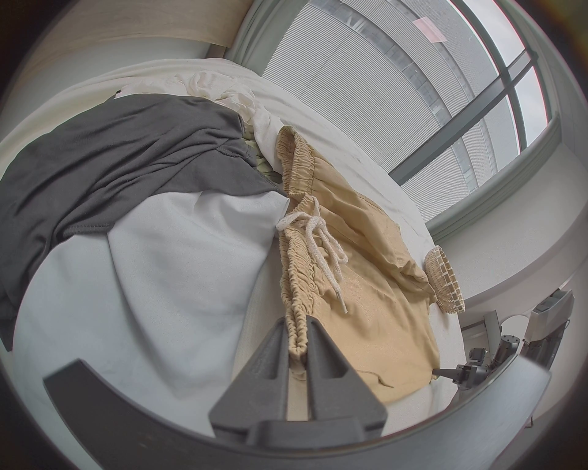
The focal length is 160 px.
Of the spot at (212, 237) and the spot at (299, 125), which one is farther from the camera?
That would be the spot at (299, 125).
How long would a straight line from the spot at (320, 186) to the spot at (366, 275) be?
My estimate is 0.138 meters.
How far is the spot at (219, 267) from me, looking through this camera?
Estimated at 0.113 meters.
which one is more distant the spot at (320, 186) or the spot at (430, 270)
That's the spot at (430, 270).
